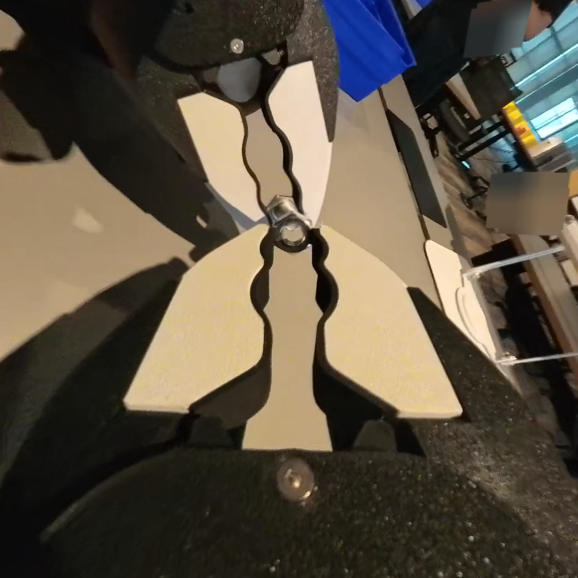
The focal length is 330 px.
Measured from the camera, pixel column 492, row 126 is 4128 millimeters away.
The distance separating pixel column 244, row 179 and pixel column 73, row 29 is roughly 161 millimeters.
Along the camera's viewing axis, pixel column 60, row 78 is 194 millimeters out.
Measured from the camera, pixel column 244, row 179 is 167 millimeters away.
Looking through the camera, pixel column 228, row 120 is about 151 millimeters away.
